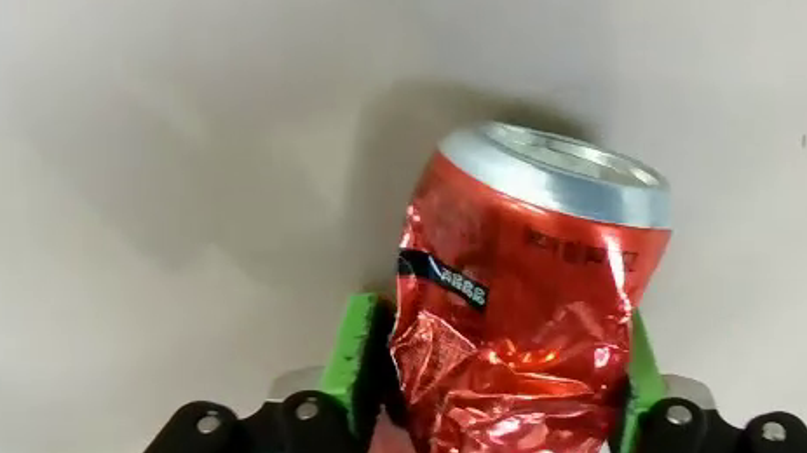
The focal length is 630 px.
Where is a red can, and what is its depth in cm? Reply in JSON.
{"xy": [535, 237], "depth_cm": 10.5}
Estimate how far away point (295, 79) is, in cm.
13.3
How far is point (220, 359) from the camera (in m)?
0.150
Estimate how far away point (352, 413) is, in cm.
10.6
